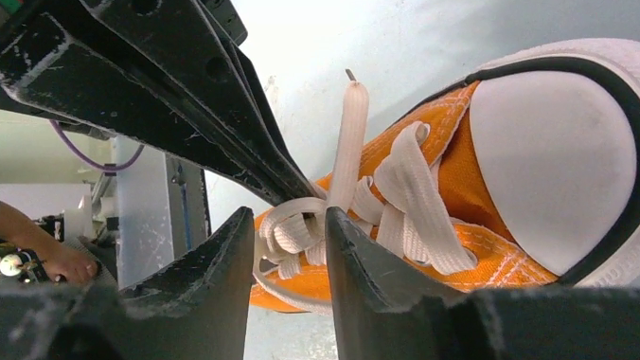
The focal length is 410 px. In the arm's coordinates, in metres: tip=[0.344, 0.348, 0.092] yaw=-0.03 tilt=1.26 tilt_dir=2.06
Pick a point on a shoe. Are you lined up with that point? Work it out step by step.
Shoe: pixel (516, 188)
Where the gripper would land if lowered straight down: (438, 209)
Offset right in the picture ≈ 0.062 m
Offset up in the picture ≈ 0.008 m
Picture right, in the arm's axes = (cos(yaw), sin(yaw)) = (cos(-0.03), sin(-0.03)) = (1.000, -0.030)
Picture up, in the arm's axes = (-sin(yaw), cos(yaw)) = (0.030, 1.000)
Move = offset right * picture right + offset up * picture up = 0.062 * (1.000, -0.030) + 0.008 * (0.030, 1.000) = (0.062, 0.006) m
New position = tip + move = (0.344, 0.348) + (0.062, 0.006) = (0.406, 0.354) m
Distance to move = sqrt(0.062^2 + 0.006^2) = 0.062 m
Lined up (within 0.02 m)? 0.062 >= 0.02, so no
